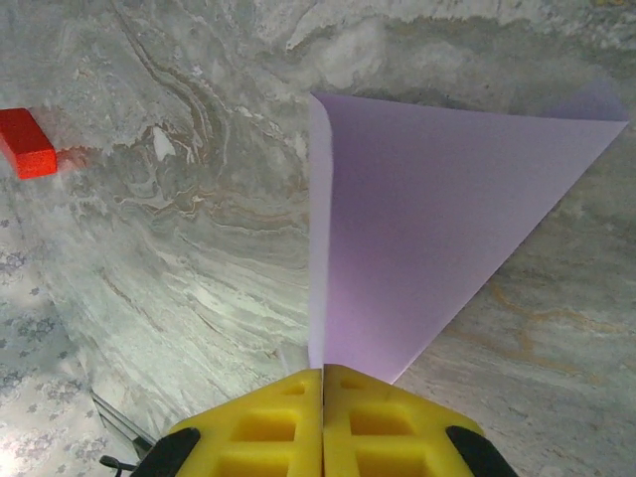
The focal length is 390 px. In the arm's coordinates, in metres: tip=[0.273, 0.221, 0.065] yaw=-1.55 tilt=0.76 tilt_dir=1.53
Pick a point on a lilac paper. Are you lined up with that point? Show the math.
Lilac paper: pixel (427, 196)
Where the gripper would land if it went straight down: (421, 306)
Offset right in the image ≈ -0.001 m
Offset up in the image ≈ 0.037 m
Image right, in the arm's axes = (cos(yaw), sin(yaw)) = (cos(-1.55), sin(-1.55)) = (0.021, -1.000)
Image up, in the arm's axes = (-sin(yaw), cos(yaw)) = (1.000, 0.021)
Move = offset right × image right + offset up × image up = -0.001 × (0.021, -1.000) + 0.037 × (1.000, 0.021) = (0.037, 0.002) m
Goal = tip + move = (0.273, 0.221) + (0.037, 0.002) = (0.310, 0.223) m
Distance to move = √(0.037² + 0.002²) = 0.037 m
Lined up (within 0.02 m)? 0.037 ≥ 0.02, so no
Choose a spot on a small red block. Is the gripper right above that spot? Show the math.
Small red block: pixel (25, 144)
Where the gripper would land if it went straight down: (421, 306)
Offset right in the image ≈ -0.367 m
Offset up in the image ≈ 0.020 m
Image right, in the arm's axes = (cos(yaw), sin(yaw)) = (cos(-1.55), sin(-1.55)) = (0.021, -1.000)
Image up, in the arm's axes = (-sin(yaw), cos(yaw)) = (1.000, 0.021)
Move = offset right × image right + offset up × image up = -0.367 × (0.021, -1.000) + 0.020 × (1.000, 0.021) = (0.012, 0.367) m
Goal = tip + move = (0.273, 0.221) + (0.012, 0.367) = (0.285, 0.588) m
Distance to move = √(0.012² + 0.367²) = 0.367 m
Lined up (within 0.02 m)? 0.367 ≥ 0.02, so no
